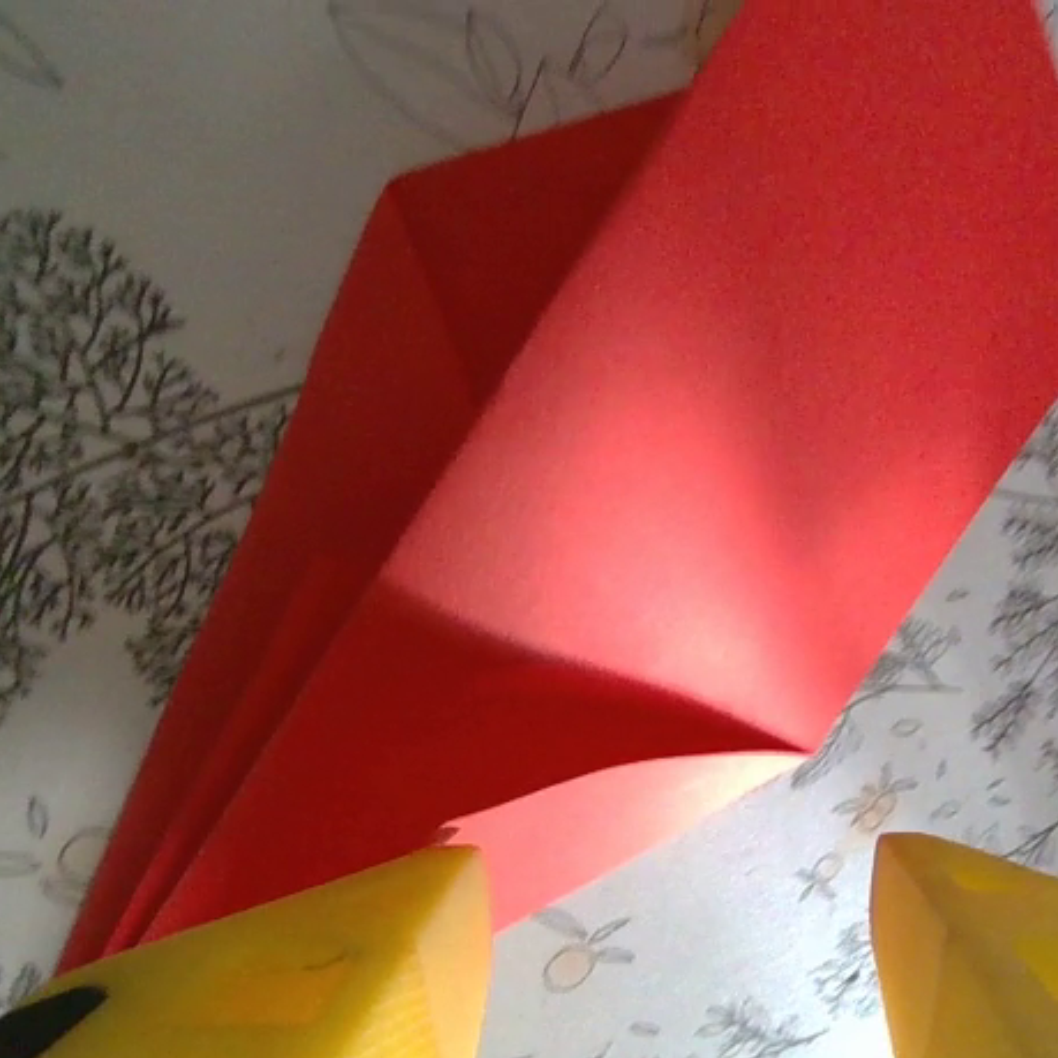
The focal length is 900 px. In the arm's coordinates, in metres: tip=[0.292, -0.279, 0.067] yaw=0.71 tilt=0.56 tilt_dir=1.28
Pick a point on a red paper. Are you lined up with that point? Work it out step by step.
Red paper: at (418, 621)
Spot straight below the gripper: (552, 761)
Error right in the image ~ -0.017 m
Error up in the image ~ 0.023 m
Image right, in the arm's axes = (cos(yaw), sin(yaw)) = (cos(0.71), sin(0.71)) = (0.758, 0.652)
Image up, in the arm's axes = (-sin(yaw), cos(yaw)) = (-0.652, 0.758)
Move = error right * image right + error up * image up = -0.017 * (0.758, 0.652) + 0.023 * (-0.652, 0.758) = (-0.028, 0.006) m
New position = tip + move = (0.292, -0.279) + (-0.028, 0.006) = (0.264, -0.273) m
Distance to move = sqrt((-0.028)**2 + 0.006**2) = 0.029 m
Lined up (within 0.02 m)? 0.029 >= 0.02, so no
